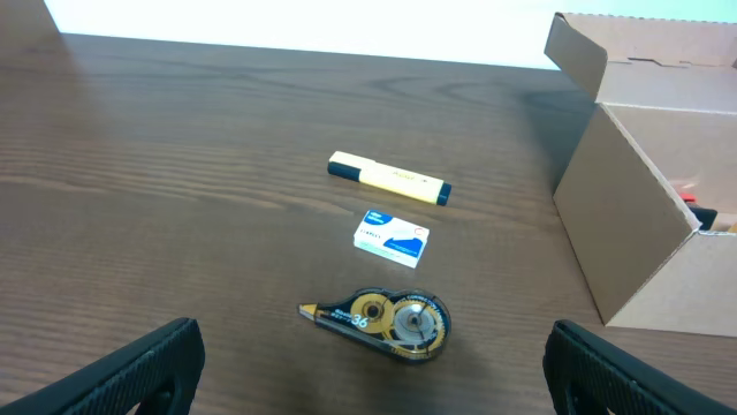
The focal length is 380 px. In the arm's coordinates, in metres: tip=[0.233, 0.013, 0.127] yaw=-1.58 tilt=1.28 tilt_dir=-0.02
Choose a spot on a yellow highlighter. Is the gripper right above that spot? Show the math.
Yellow highlighter: pixel (423, 188)
Spot straight below the gripper: below the picture
Error right in the picture ≈ 0.052 m
Error up in the picture ≈ 0.212 m
Picture right, in the arm's axes = (cos(yaw), sin(yaw)) = (cos(-1.58), sin(-1.58)) = (-0.009, -1.000)
Picture up, in the arm's axes = (-sin(yaw), cos(yaw)) = (1.000, -0.009)
Move = error right · picture right + error up · picture up = 0.052 · (-0.009, -1.000) + 0.212 · (1.000, -0.009) = (0.212, -0.054) m
New position = tip + move = (0.233, 0.013) + (0.212, -0.054) = (0.445, -0.041) m
Length of the move = √(0.212² + (-0.054)²) = 0.219 m
Lined up (within 0.02 m)? 0.219 ≥ 0.02, so no
